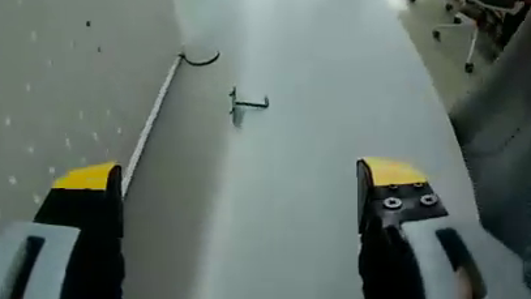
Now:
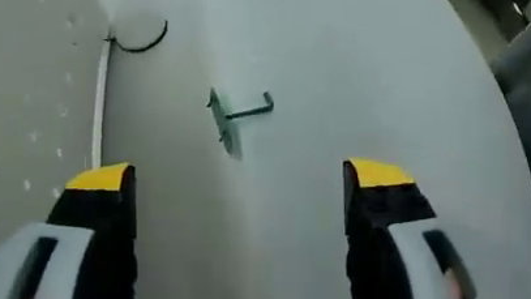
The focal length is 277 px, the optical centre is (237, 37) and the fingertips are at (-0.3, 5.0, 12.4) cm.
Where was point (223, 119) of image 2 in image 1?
[234, 103]
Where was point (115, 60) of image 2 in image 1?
[180, 69]
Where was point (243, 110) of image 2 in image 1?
[249, 102]
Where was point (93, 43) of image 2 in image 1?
[168, 56]
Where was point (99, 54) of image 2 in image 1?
[171, 64]
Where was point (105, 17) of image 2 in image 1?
[180, 39]
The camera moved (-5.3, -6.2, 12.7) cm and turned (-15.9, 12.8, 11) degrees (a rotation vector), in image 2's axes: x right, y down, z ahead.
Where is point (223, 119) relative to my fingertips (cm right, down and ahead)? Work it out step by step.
In image 1: (234, 103)
Lens distortion: small
With the camera's turn undone = (234, 103) rotated by (15.9, -12.8, -11) degrees = (177, 31)
Parallax in y = 31 - 119 = -88 px
Pixels from centre = 31 - 37 = -6 px
Depth = (focal length * move down - pixels from centre * move ahead) / parallax = (277 * (-6.2) - (-6) * 12.7) / (-88) = (-1717.4 - (-76.2)) / (-88) = -1641.2 / (-88) = 18.7 cm
Right of the camera ≈ -1.0 cm
Down from the camera ≈ 5.7 cm
From the fingertips = (right, down, depth) - fingertips = (-1.0, 5.7, 18.7) - (-0.3, 5.0, 12.4) = (-0.7, 0.7, 6.3) cm
Between the fingers? no
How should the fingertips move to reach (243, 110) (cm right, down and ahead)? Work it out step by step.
In image 1: (249, 102)
Lens distortion: small
With the camera's turn undone = (249, 102) rotated by (15.9, -12.8, -11) degrees = (192, 27)
Parallax in y = 27 - 110 = -83 px
Pixels from centre = 27 - 37 = -10 px
Depth = (focal length * move down - pixels from centre * move ahead) / parallax = (277 * (-6.2) - (-10) * 12.7) / (-83) = (-1717.4 - (-127)) / (-83) = -1590.4 / (-83) = 19.2 cm
Right of the camera = (x - centre x) * depth / focal length = (243 - 237) * 19.2 / 277 = 0.4 cm
Down from the camera = (y - centre y) * depth / focal length = (110 - 37) * 19.2 / 277 = 5.1 cm
From the fingertips = (right, down, depth) - fingertips = (0.4, 5.1, 19.2) - (-0.3, 5.0, 12.4) = (0.7, 0.1, 6.8) cm
Between the fingers? no
